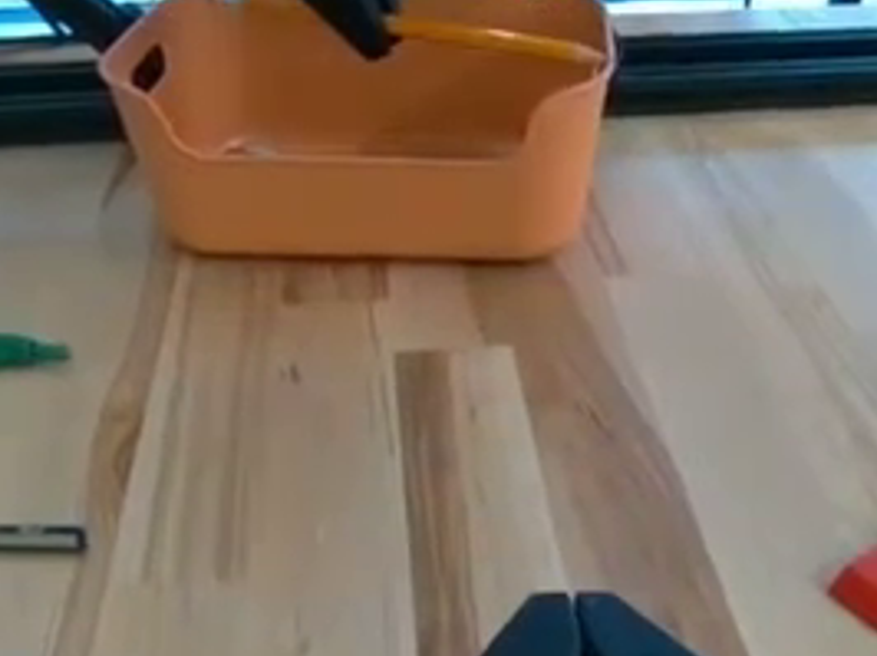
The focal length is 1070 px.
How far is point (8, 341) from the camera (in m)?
0.401
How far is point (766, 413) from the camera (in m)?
0.373
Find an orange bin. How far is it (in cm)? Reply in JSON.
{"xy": [413, 120], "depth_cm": 53.3}
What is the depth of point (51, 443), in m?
0.360
